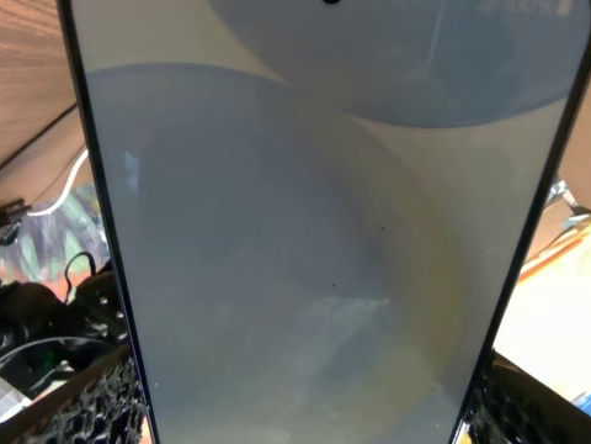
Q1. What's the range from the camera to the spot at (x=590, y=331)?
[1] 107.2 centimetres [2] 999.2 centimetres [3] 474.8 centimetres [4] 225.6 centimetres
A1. 1

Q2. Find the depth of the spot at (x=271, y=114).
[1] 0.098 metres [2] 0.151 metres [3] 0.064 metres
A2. 3

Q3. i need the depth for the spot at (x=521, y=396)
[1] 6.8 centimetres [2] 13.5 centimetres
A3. 1

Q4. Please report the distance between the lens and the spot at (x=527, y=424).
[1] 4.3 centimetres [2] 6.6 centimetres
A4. 2

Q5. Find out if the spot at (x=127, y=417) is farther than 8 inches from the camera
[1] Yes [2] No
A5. 2

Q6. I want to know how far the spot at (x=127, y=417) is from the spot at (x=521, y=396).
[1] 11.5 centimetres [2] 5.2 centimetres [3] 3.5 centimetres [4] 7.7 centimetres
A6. 4

